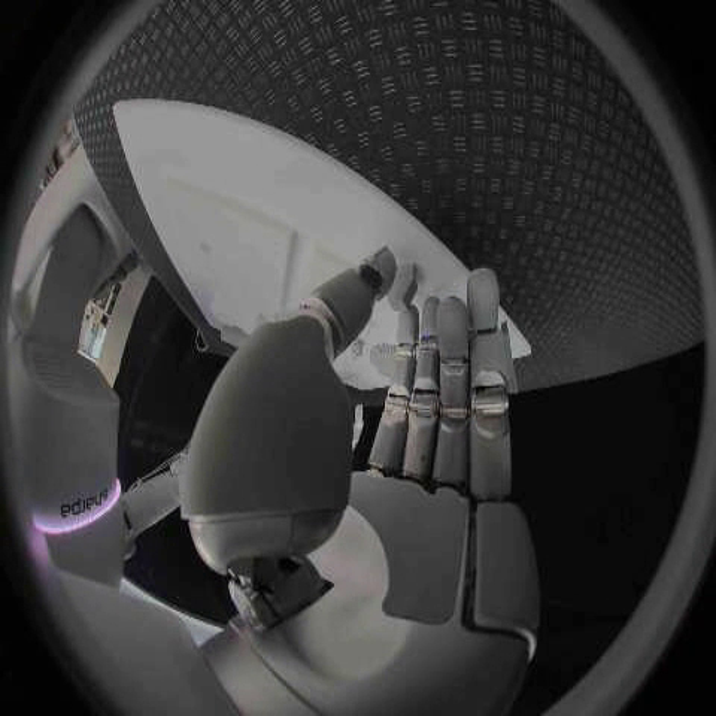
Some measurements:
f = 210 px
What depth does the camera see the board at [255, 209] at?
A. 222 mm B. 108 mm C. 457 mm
B
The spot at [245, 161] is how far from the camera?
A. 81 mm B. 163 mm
A
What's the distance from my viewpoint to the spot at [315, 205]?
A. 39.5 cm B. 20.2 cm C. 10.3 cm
C
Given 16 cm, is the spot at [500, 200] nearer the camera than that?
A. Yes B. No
A
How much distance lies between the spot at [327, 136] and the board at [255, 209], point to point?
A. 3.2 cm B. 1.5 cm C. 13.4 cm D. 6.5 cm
D
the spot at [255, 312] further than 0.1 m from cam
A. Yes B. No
A
